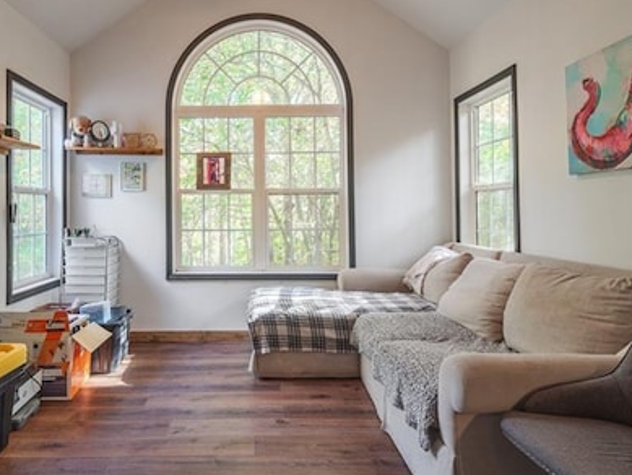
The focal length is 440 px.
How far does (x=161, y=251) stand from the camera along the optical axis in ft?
12.4

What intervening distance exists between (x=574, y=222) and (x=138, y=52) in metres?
3.46

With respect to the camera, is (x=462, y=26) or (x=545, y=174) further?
(x=462, y=26)

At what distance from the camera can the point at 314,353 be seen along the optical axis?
3.08 meters

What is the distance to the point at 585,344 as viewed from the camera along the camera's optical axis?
1.98 meters

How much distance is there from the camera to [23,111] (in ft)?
9.95

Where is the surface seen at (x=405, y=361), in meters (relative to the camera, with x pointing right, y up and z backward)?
(0.39, -0.56, -2.16)

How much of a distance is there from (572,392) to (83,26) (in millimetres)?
3941

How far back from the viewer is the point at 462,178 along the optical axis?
398 centimetres

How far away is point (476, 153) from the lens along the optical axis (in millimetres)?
3874

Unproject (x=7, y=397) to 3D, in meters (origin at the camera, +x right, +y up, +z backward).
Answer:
(-1.52, -0.79, -2.05)

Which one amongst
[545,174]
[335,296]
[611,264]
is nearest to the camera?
[611,264]

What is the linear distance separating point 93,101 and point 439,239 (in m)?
3.29

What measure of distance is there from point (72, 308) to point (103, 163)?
1.34m

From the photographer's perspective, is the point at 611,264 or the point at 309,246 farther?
the point at 309,246

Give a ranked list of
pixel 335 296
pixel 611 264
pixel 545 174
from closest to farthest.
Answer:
1. pixel 611 264
2. pixel 545 174
3. pixel 335 296

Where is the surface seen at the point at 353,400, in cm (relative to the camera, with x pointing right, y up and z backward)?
(20, -97, -282)

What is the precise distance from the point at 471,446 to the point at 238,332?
2.53 metres

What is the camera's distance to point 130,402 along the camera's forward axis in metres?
2.62

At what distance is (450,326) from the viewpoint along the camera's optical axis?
2.77 m

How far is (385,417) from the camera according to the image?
2.45 m

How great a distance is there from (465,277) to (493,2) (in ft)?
6.26
